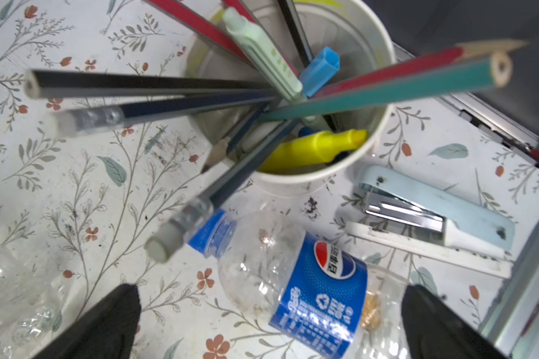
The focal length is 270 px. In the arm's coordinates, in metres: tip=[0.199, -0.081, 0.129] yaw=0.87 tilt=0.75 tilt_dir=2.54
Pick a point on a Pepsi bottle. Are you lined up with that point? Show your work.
Pepsi bottle: pixel (327, 297)
Where the gripper would land if lowered vertically: (278, 270)
Error right in the image: about 0.026 m
Error up in the image: about -0.012 m
Image right, in the arm's axes = (cos(yaw), sin(yaw)) = (cos(0.87), sin(0.87)) = (0.645, 0.764)
Image up, in the arm's axes = (-sin(yaw), cos(yaw)) = (-0.764, 0.645)
Move = error right * image right + error up * image up = 0.026 * (0.645, 0.764) + (-0.012) * (-0.764, 0.645) = (0.026, 0.012) m
New position = tip + move = (0.199, -0.081) + (0.026, 0.012) = (0.225, -0.069) m
Distance to move = sqrt(0.026^2 + 0.012^2) = 0.029 m
Lined up (within 0.02 m)? 0.029 >= 0.02, so no
